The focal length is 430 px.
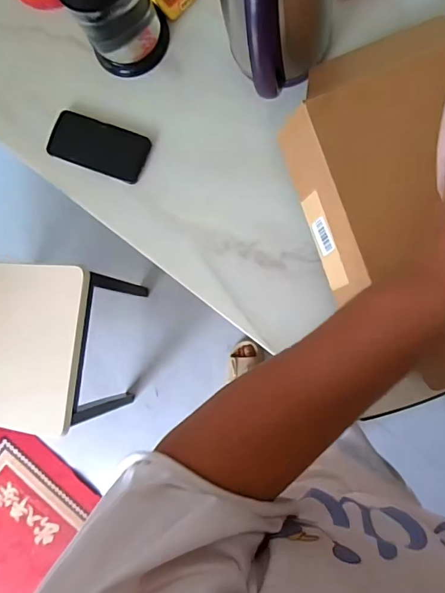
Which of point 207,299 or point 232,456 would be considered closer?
point 232,456

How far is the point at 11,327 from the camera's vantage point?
1.225 meters

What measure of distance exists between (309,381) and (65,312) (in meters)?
1.148

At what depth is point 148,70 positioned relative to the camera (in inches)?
28.63

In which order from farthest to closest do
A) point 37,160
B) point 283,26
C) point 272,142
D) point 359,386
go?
point 37,160 > point 272,142 > point 283,26 > point 359,386

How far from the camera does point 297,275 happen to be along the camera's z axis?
63.3 centimetres

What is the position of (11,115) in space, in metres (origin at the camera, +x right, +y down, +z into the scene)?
(-0.358, -0.311, 0.773)

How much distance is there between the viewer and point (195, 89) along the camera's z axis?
27.21 inches

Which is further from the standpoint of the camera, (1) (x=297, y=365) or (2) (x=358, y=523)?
(2) (x=358, y=523)

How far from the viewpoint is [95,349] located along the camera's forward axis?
1512mm

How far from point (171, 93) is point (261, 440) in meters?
0.612

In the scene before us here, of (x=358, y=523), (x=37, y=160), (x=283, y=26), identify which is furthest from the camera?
(x=37, y=160)

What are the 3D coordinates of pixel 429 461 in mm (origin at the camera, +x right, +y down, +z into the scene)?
(659, 523, 1290)

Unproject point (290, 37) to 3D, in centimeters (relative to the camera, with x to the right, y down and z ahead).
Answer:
(9.4, -34.8, 57.0)

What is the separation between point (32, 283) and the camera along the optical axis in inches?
48.23

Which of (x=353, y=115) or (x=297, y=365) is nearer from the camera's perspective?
(x=297, y=365)

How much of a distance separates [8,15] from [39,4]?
0.183ft

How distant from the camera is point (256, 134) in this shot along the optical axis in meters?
0.661

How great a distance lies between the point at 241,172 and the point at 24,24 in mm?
473

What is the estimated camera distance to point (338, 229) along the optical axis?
0.565 metres

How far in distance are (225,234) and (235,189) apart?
0.073 m

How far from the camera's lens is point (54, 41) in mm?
757

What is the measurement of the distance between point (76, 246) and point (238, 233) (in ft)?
3.690
